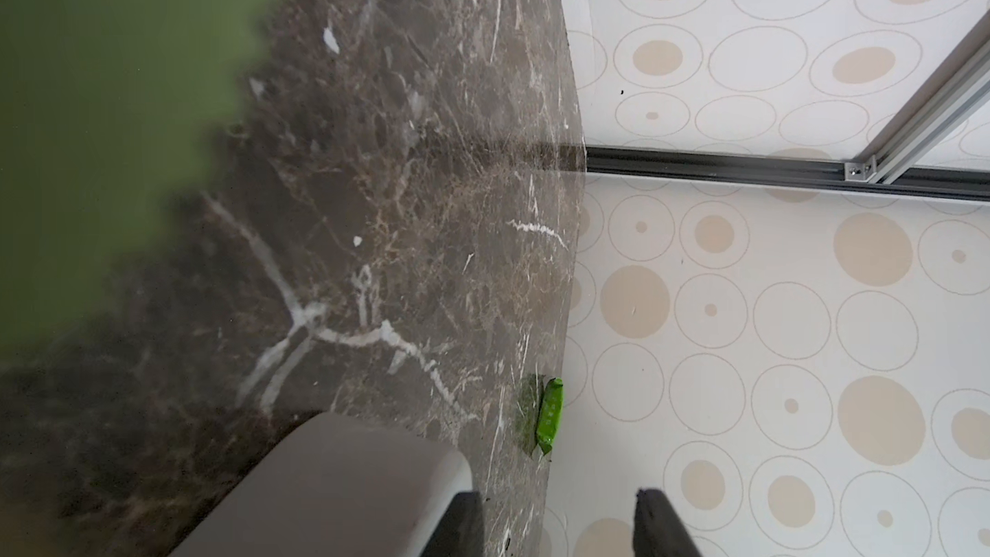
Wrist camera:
Relative to my fingertips, how far to the side is the small green packet located at (550, 406)? Something like 5 mm to the left.
Advance the TCP 100 mm along its approach direction: would it remain short of the small green packet located at (550, 406)? yes
